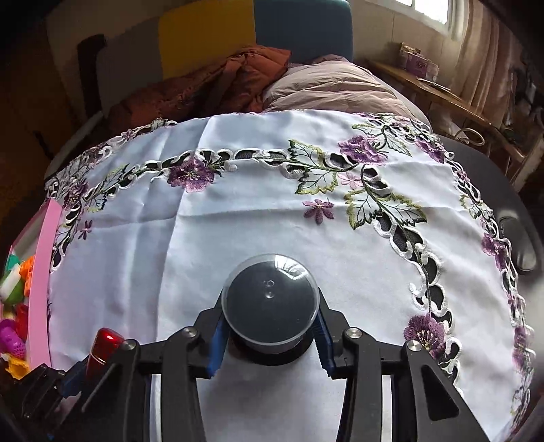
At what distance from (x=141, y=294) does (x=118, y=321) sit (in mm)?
35

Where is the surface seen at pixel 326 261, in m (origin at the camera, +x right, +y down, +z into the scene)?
(0.044, 0.019, 0.160)

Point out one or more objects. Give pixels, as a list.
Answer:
- clear domed lid (270, 299)

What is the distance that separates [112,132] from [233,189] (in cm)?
57.6

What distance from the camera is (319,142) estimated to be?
242 millimetres

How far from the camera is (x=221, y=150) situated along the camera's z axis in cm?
23.9

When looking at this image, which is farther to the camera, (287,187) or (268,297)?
(287,187)

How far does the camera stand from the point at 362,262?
0.16 metres

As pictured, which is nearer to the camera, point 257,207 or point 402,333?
point 402,333

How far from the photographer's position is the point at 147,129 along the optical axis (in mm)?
314

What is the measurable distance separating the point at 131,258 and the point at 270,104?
0.45 meters

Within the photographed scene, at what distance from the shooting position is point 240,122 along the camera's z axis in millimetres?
277

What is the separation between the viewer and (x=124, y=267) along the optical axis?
157 millimetres

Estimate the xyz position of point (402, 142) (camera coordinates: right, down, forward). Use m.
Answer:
(0.203, -0.147, 0.251)

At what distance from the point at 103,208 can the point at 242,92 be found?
1.372 ft

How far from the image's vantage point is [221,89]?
0.42 metres

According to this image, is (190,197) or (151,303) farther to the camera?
(190,197)

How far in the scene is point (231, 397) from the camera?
4.17 inches
